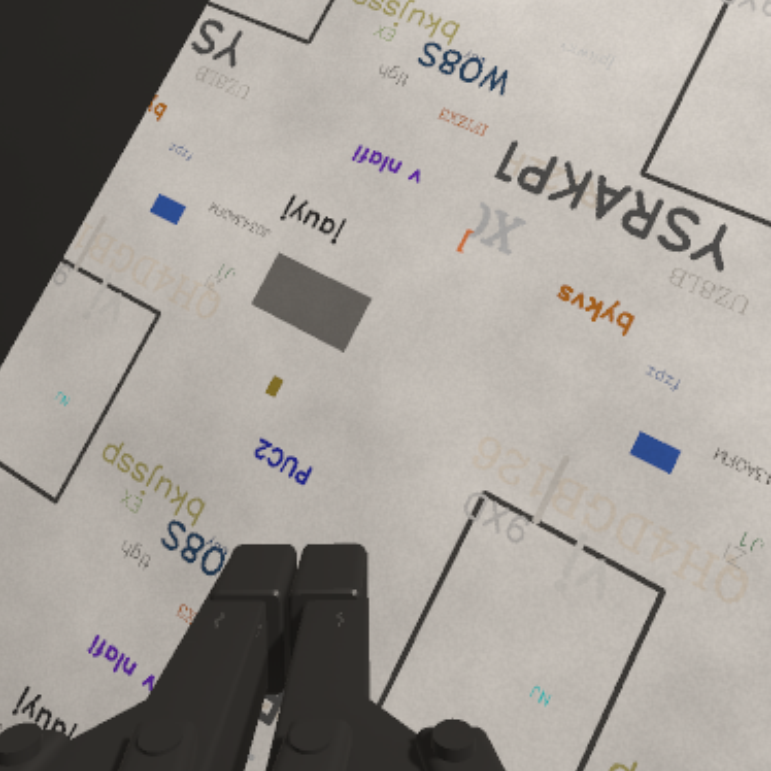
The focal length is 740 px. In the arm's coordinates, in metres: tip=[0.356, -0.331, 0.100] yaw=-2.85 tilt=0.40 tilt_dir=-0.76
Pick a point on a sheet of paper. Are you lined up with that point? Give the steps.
Sheet of paper: pixel (495, 378)
Going straight down, the gripper lands at: (355, 562)
Error right in the image ≈ 0.032 m
Error up in the image ≈ 0.038 m
Image right, in the arm's axes = (cos(yaw), sin(yaw)) = (cos(-2.85), sin(-2.85)) = (-0.958, -0.287)
Image up, in the arm's axes = (-sin(yaw), cos(yaw)) = (0.287, -0.958)
Move = error right · image right + error up · image up = 0.032 · (-0.958, -0.287) + 0.038 · (0.287, -0.958) = (-0.020, -0.046) m
Goal = tip + move = (0.356, -0.331) + (-0.020, -0.046) = (0.336, -0.377) m
Distance to move = √((-0.020)² + (-0.046)²) = 0.050 m
Lined up (within 0.02 m)? 0.050 ≥ 0.02, so no
